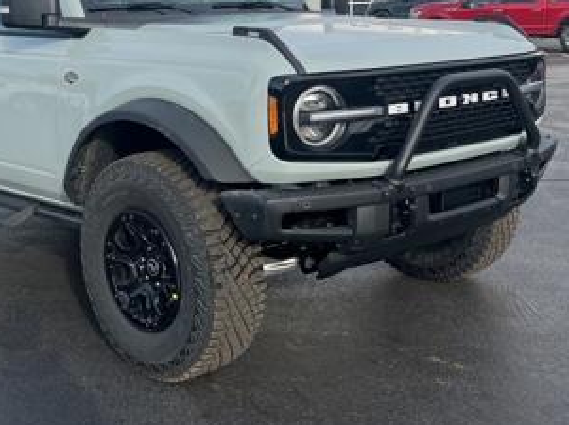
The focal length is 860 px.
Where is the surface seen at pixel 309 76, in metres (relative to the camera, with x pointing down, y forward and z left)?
(-0.52, 3.25, -0.09)

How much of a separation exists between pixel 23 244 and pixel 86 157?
2.12m

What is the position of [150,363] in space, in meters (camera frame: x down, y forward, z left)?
(0.67, 3.87, 0.60)

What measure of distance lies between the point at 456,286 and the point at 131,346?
213cm

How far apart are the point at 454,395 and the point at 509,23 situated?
2064 mm

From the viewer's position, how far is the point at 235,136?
3.38m

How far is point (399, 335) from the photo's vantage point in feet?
14.7

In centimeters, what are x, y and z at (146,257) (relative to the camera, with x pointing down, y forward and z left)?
(20, 391, 63)

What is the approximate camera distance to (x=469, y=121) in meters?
3.89

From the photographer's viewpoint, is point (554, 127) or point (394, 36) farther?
point (554, 127)

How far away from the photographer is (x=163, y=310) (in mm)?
3889

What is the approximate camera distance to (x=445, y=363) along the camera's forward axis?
4.17 m

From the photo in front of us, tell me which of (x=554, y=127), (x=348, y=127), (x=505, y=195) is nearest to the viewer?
(x=348, y=127)

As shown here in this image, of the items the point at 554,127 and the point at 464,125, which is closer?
the point at 464,125

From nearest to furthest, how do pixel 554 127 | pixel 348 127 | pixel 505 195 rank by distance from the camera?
1. pixel 348 127
2. pixel 505 195
3. pixel 554 127

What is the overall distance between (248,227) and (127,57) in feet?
3.50

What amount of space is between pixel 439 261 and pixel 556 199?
2.58m

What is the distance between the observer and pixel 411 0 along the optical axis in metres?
25.1

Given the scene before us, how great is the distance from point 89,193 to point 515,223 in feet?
8.05

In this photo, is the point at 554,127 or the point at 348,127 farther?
the point at 554,127

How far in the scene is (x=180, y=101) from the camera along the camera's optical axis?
11.8 feet

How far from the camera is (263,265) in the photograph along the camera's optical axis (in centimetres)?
370

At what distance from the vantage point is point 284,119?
3.26m
